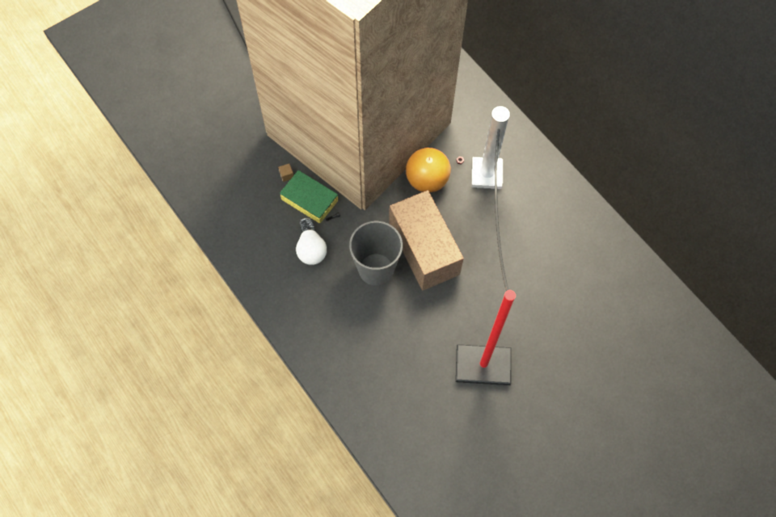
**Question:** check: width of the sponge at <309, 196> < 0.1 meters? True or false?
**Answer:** True

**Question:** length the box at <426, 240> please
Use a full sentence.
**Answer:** The longest visible dimension of the box at <426, 240> is 0.16 meters.

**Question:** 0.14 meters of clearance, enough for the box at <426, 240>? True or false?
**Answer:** True

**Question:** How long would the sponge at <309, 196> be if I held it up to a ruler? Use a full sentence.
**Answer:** Judging from the image, the sponge at <309, 196> is about 0.10 meters long.

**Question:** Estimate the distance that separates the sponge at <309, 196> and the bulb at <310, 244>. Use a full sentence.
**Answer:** The sponge at <309, 196> and the bulb at <310, 244> sit about 0.11 meters from each other.

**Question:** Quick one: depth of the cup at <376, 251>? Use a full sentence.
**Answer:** In this image, the depth of the cup at <376, 251> is roughly 1.63 meters.

